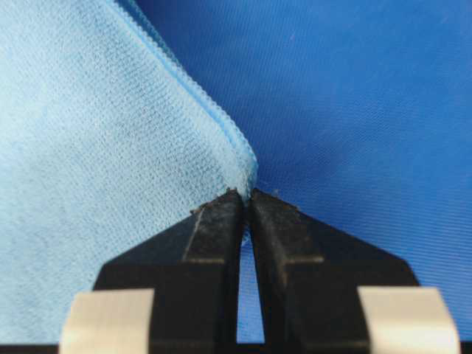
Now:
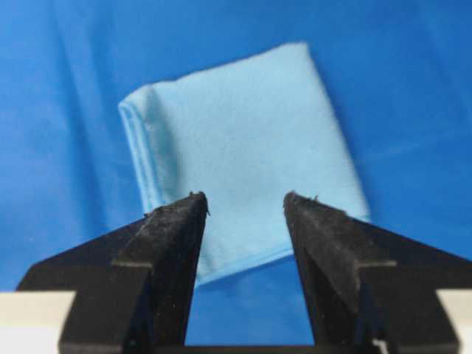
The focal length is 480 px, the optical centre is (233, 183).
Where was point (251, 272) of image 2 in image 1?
out of view
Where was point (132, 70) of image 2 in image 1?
out of view
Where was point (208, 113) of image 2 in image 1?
out of view
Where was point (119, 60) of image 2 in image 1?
out of view
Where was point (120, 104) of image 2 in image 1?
out of view
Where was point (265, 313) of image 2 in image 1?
out of view
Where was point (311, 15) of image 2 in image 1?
out of view
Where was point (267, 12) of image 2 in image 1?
out of view
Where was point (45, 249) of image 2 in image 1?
out of view
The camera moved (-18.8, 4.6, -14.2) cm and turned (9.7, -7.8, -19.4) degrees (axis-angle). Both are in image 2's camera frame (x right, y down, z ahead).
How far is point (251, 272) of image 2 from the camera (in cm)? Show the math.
Match in image 1: out of view, so can't triangulate
Depth ≈ 32.7 cm
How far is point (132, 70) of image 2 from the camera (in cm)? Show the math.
Match in image 1: out of view, so can't triangulate
Depth ≈ 37.5 cm
